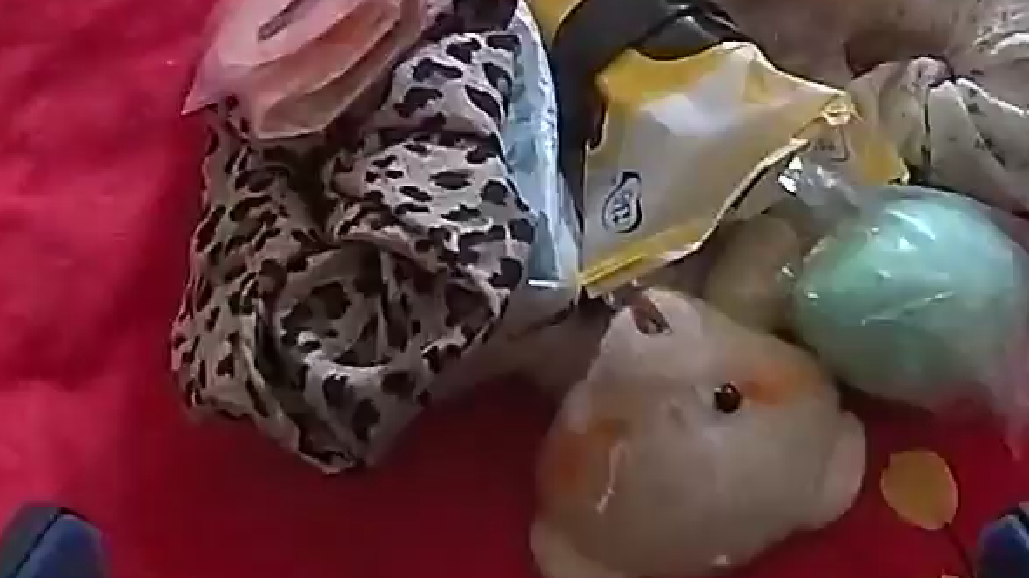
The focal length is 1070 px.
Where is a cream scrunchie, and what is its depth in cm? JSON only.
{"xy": [1014, 79], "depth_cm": 21.2}
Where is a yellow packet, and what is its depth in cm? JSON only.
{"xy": [683, 105], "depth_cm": 19.2}
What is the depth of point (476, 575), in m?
0.187
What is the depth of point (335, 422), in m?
0.160
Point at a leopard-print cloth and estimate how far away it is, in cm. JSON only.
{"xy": [352, 262], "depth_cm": 17.1}
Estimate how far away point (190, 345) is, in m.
0.178
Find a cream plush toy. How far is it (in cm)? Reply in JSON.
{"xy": [692, 444], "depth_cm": 17.5}
